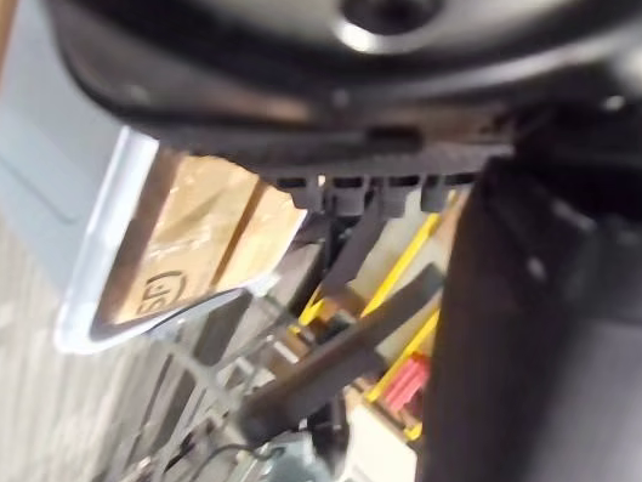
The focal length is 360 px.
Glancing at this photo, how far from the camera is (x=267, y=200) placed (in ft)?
1.78

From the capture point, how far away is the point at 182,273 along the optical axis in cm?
52.6

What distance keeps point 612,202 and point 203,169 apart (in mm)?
429

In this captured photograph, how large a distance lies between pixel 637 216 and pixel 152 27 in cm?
6.1

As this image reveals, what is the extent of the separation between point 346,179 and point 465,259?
0.05 meters

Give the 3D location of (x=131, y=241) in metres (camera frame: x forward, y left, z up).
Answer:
(0.451, 0.219, 0.000)

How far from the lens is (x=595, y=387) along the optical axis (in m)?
0.04

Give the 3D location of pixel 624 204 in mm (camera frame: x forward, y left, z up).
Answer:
(39, -35, 4)

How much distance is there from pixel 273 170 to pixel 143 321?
523 mm

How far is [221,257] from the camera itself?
564 millimetres

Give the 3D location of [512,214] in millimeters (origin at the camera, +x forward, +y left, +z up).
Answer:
(47, -26, 4)

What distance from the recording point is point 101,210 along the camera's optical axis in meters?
0.41

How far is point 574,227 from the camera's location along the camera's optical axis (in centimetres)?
4.0

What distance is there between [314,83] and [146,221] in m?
0.44

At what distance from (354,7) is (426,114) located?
0.01 meters

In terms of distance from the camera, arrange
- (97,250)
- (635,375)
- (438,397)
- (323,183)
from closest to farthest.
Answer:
(635,375), (438,397), (323,183), (97,250)

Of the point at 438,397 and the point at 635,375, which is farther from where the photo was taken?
the point at 438,397

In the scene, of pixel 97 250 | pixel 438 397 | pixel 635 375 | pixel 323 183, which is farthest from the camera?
pixel 97 250

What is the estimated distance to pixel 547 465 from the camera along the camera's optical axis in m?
0.05

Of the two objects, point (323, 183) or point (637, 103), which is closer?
point (637, 103)

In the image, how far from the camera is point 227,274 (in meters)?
0.60

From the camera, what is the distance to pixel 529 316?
4.5 centimetres

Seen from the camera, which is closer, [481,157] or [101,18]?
[101,18]
